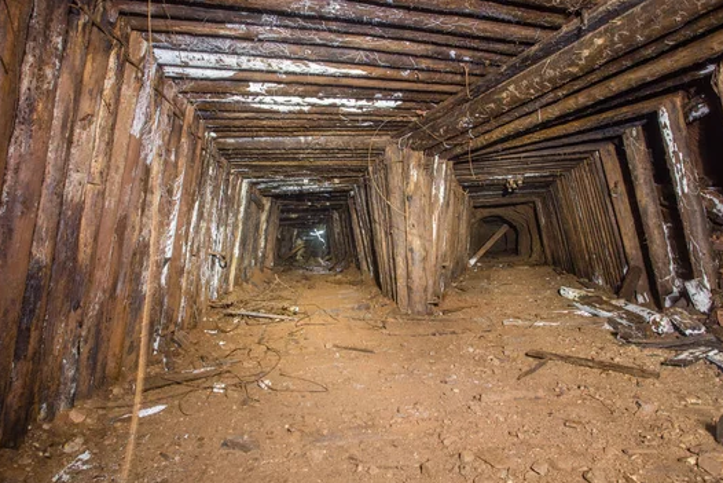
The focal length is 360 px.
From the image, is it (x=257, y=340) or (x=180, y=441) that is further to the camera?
(x=257, y=340)

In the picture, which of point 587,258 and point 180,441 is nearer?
point 180,441

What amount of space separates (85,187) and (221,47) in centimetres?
153

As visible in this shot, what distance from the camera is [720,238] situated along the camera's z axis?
166 inches

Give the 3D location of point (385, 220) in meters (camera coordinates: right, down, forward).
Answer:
(0.42, -0.38, 6.36)

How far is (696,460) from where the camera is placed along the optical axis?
7.00 ft

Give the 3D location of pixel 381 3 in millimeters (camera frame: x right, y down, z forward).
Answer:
(136, -1661, 2439)

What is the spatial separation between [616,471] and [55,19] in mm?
4168

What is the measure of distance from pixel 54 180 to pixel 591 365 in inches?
180

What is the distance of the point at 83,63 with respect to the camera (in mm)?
2306

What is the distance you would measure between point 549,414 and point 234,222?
6309mm

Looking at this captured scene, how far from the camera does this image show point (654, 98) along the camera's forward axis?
413 centimetres

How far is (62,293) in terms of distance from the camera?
7.78 feet

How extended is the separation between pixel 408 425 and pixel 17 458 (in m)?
2.42

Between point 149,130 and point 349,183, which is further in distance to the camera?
point 349,183

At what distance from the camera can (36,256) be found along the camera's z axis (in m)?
2.12

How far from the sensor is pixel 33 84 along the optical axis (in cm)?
195

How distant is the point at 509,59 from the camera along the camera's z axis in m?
3.24

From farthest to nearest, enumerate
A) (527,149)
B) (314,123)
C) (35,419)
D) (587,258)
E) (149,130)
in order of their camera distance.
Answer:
(587,258) > (527,149) > (314,123) > (149,130) > (35,419)

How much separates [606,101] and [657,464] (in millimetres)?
3598

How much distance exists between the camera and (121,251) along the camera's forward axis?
9.78 ft

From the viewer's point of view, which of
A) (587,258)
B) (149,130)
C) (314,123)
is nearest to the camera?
(149,130)

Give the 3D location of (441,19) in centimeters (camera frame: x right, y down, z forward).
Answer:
(60, -166, 264)
